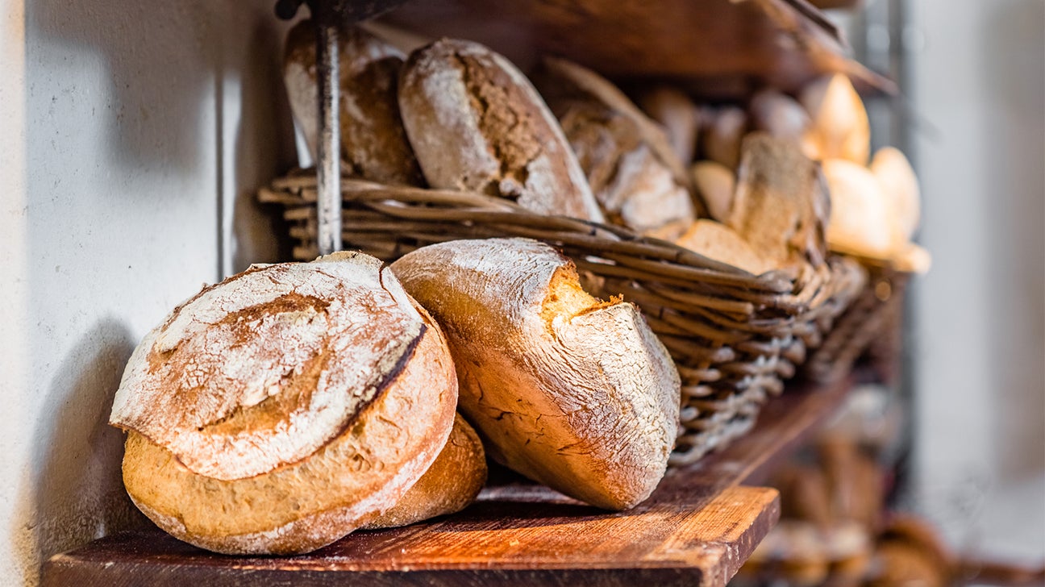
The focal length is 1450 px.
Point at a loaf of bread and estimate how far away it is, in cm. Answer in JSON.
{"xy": [285, 406], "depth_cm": 91.6}
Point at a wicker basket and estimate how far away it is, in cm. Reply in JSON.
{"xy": [651, 275], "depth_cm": 114.5}
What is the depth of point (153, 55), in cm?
110.7
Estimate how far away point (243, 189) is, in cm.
122.6
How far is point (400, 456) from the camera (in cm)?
93.0
